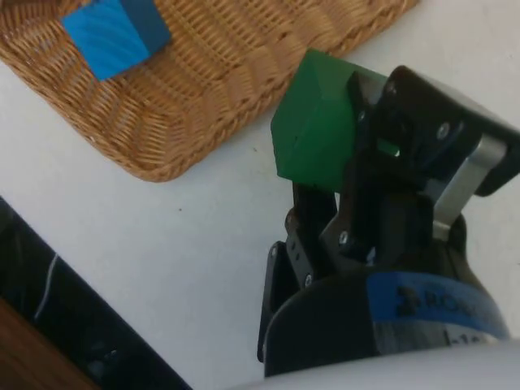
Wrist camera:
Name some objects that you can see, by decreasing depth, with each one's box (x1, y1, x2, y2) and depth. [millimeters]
- brown wicker basket: [0, 0, 416, 181]; 407 mm
- blue wooden block: [62, 0, 171, 80]; 354 mm

